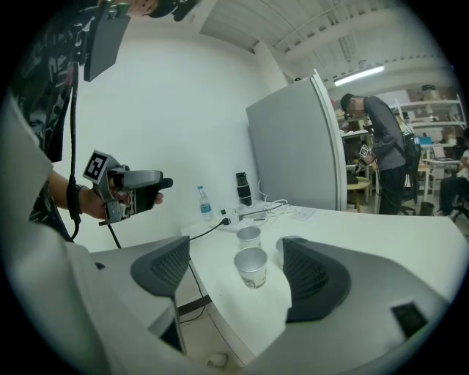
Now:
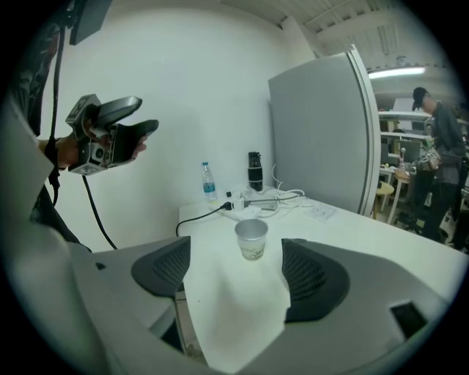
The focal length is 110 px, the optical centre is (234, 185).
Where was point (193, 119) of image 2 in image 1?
[186, 149]
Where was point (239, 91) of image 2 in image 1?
[223, 121]
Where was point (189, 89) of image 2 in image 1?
[180, 122]
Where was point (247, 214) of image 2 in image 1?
[242, 225]
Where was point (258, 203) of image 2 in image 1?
[250, 215]
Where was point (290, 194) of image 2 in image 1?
[275, 204]
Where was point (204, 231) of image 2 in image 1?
[206, 246]
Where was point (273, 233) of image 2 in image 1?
[266, 237]
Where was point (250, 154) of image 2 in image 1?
[237, 174]
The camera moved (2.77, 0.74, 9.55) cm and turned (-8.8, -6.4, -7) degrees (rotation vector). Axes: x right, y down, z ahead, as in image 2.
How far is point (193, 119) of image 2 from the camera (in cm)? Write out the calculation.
Match in image 1: (186, 149)
Lens distortion: too large to triangulate
Depth ≈ 52.6 cm
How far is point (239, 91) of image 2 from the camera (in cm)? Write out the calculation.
Match in image 1: (223, 121)
Lens distortion: too large to triangulate
Depth ≈ 59.2 cm
